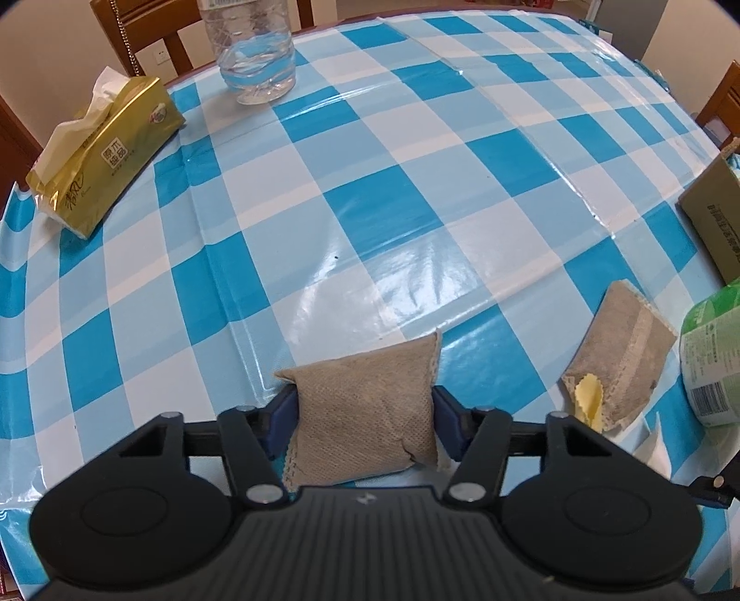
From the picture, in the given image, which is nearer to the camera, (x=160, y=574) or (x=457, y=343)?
(x=160, y=574)

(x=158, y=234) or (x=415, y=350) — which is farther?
(x=158, y=234)

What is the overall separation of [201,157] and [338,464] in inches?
9.19

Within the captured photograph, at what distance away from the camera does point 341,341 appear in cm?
17.6

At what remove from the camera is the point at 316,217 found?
7.92 inches

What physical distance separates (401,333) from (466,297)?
41mm

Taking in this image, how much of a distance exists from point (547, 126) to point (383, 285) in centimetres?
20.8

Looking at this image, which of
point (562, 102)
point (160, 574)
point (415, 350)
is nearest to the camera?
point (160, 574)

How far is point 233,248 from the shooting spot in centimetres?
19.6

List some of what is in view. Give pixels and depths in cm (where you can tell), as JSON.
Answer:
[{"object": "water bottle", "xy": [255, 56]}, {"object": "grey-brown fabric pouch", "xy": [366, 406], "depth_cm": 13.9}, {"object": "gold tissue pack", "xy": [106, 153], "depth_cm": 18.3}, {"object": "cardboard box", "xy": [712, 212]}]

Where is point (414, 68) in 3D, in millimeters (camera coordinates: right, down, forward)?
(45, -223, 257)

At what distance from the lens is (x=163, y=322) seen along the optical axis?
0.594ft

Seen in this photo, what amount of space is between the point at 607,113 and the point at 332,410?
37.7 centimetres

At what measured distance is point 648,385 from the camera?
5.71 inches

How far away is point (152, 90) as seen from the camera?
189mm

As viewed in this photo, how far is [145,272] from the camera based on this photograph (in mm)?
193

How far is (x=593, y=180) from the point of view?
0.696 ft

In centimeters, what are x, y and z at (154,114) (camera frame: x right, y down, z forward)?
(-16.9, -15.8, 20.4)
